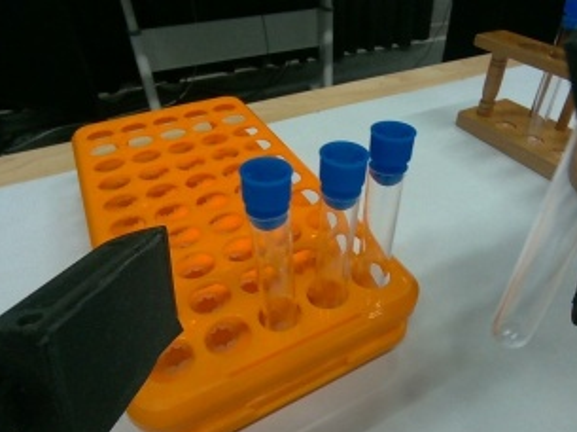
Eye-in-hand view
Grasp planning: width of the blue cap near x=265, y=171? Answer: approx. 1.4 centimetres
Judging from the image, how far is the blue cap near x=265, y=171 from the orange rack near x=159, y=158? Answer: approx. 16.4 centimetres
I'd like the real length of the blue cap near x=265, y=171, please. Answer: approx. 2.2 centimetres
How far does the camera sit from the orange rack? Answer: approx. 26.1 centimetres
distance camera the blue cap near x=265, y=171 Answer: approx. 12.7 centimetres
